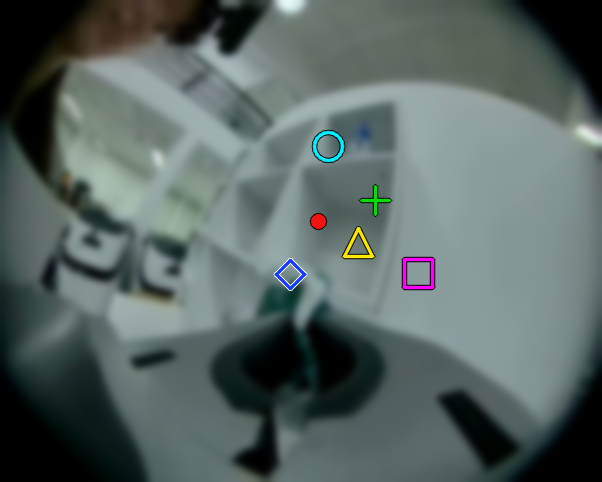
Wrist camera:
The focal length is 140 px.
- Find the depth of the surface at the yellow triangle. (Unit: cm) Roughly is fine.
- 47 cm or so.
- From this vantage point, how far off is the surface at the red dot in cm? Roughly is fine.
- Somewhere near 51 cm.
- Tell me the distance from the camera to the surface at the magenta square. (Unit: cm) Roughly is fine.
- The surface at the magenta square sits about 33 cm away.
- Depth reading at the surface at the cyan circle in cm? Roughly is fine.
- It's roughly 48 cm from the lens.
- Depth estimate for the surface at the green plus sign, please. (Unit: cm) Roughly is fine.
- The depth is 41 cm.
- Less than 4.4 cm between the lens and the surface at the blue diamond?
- Nope.
